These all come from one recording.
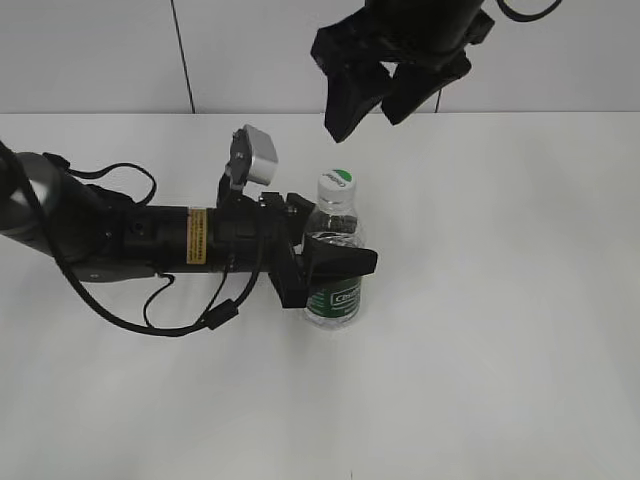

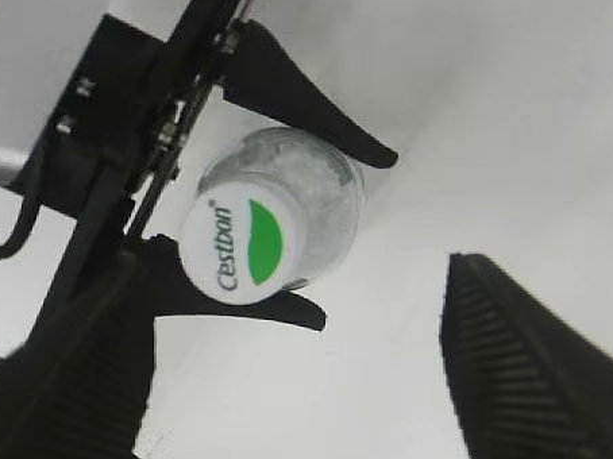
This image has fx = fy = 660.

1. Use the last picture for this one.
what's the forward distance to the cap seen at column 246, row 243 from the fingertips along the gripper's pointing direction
about 4.2 cm
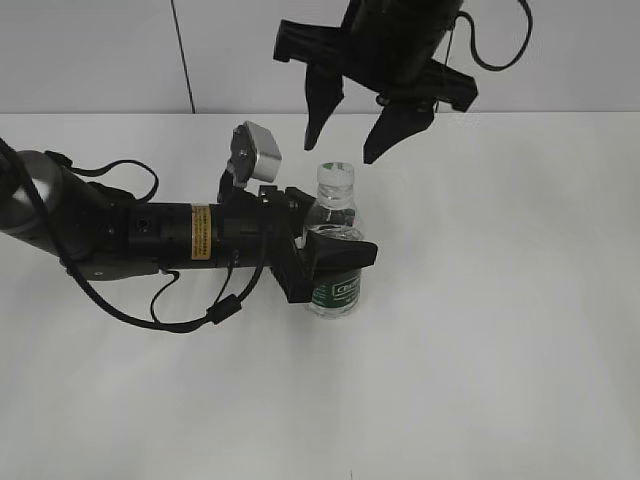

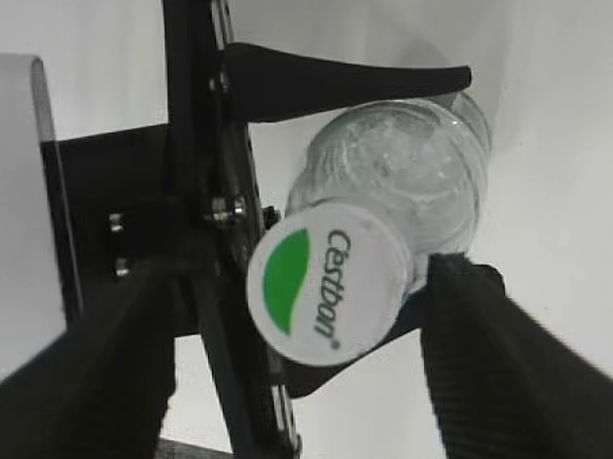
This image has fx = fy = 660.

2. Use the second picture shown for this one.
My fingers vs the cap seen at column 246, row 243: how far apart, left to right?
1.3 cm to the left
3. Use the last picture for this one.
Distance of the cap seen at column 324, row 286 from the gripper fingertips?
about 1.5 cm
